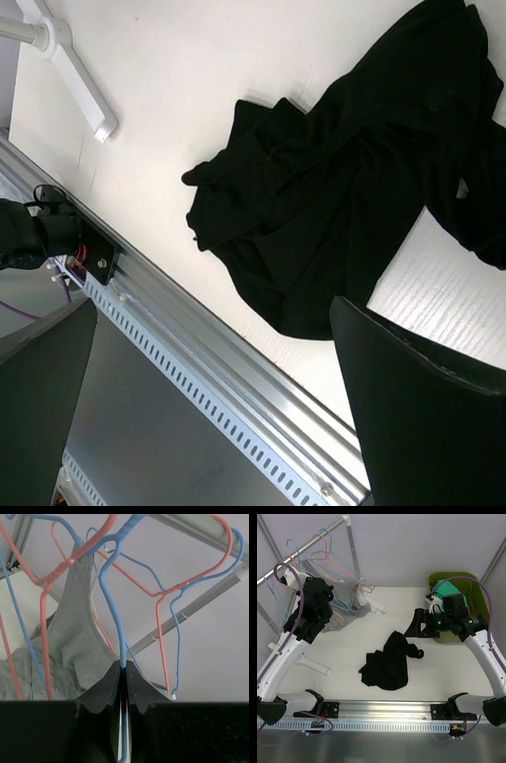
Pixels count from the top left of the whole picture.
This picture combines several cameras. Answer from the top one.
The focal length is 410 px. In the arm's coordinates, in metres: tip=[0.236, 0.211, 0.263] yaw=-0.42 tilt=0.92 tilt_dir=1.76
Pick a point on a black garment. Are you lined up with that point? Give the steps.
Black garment: pixel (351, 190)
Where the gripper would land if lowered straight down: (389, 240)
Error right in the image ≈ -0.029 m
Error up in the image ≈ 0.040 m
Image right, in the arm's axes = (cos(yaw), sin(yaw)) = (cos(-0.42), sin(-0.42)) = (0.913, -0.408)
Image up, in the arm's axes = (-sin(yaw), cos(yaw)) = (0.408, 0.913)
Move = error right × image right + error up × image up = -0.029 × (0.913, -0.408) + 0.040 × (0.408, 0.913) = (-0.010, 0.048) m
Target = tip + move = (0.236, 0.211) + (-0.010, 0.048) = (0.226, 0.259) m
Distance to move = √((-0.010)² + 0.048²) = 0.049 m
Lined up (within 0.02 m)? 0.049 ≥ 0.02, so no
